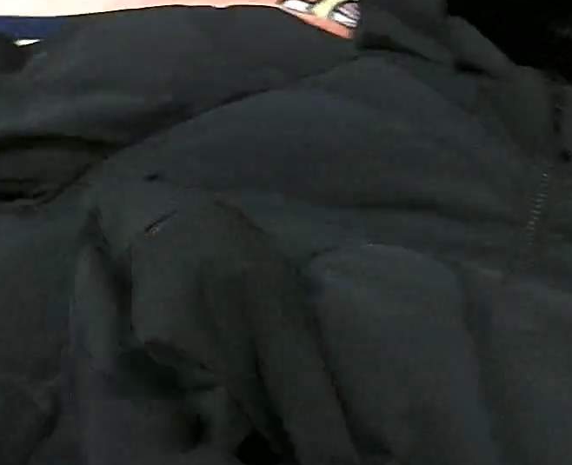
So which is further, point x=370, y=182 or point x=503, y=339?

Point x=370, y=182.

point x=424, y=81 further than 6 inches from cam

Yes.

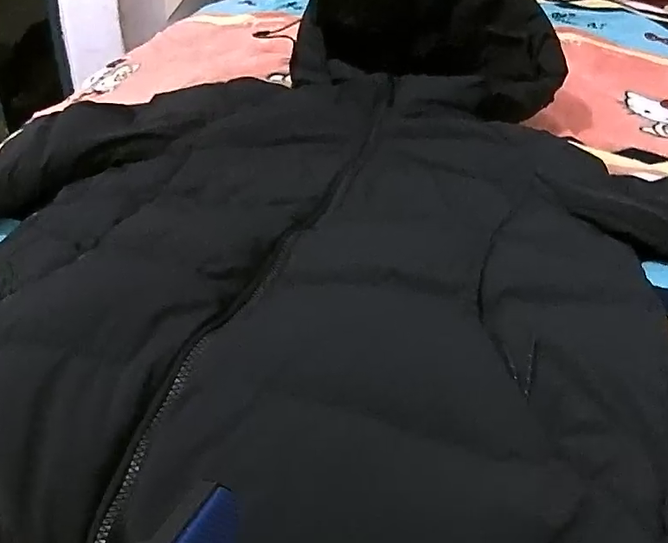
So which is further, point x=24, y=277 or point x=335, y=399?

Point x=24, y=277.

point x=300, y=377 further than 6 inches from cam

Yes.

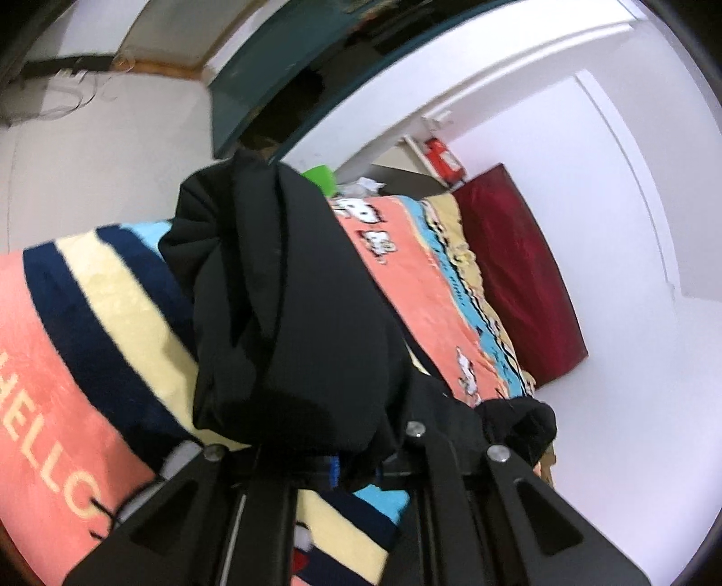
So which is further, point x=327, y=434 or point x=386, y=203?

Point x=386, y=203.

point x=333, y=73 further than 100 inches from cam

No.

